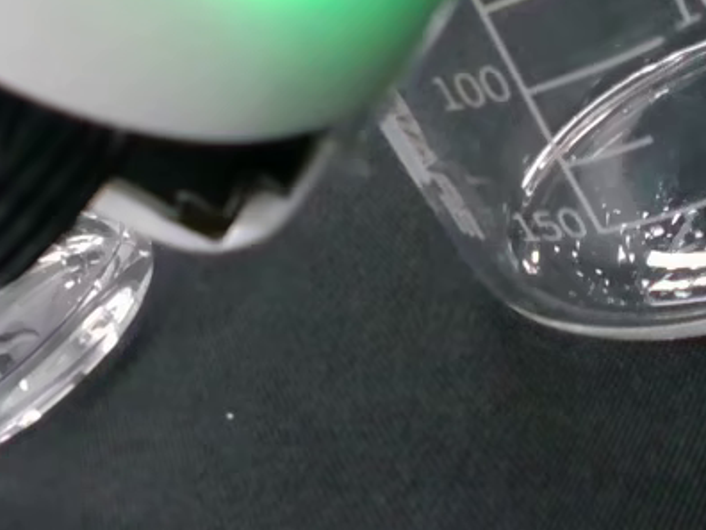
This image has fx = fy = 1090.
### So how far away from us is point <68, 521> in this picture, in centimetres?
15.2

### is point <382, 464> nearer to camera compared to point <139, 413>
yes

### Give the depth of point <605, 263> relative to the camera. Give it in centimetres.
12.5

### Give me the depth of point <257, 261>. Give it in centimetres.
18.3

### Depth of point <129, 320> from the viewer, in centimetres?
19.0

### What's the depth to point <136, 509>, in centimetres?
14.6

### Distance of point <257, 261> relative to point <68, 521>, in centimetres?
5.4

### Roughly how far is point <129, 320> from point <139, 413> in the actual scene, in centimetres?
2.9

